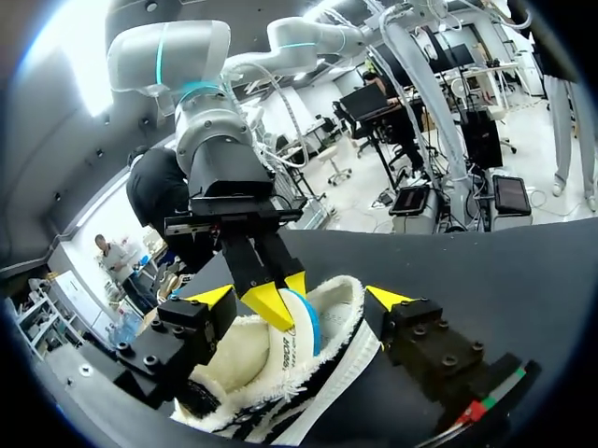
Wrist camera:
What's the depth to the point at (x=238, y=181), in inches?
6.1 inches
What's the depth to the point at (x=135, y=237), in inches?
120.4 inches
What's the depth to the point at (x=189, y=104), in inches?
7.5 inches
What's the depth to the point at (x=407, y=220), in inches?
34.4 inches
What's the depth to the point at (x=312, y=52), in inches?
15.2 inches
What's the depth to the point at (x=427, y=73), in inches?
19.7 inches
